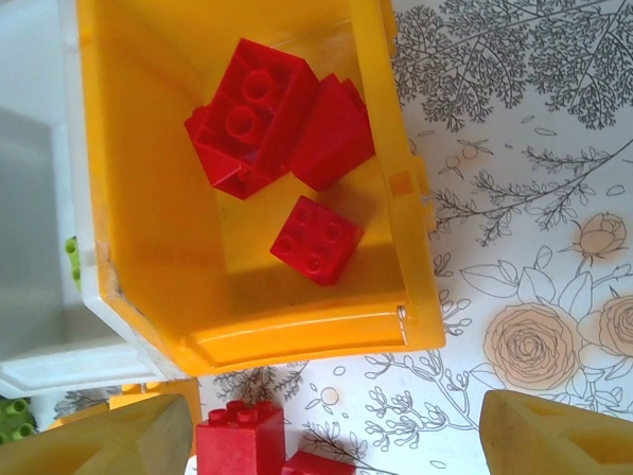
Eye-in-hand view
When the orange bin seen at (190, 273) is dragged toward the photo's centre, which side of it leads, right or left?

right

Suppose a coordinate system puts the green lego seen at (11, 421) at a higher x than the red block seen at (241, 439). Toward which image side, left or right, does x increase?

left

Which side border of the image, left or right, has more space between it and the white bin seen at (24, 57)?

right

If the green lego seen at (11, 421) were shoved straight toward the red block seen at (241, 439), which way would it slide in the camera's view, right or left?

right

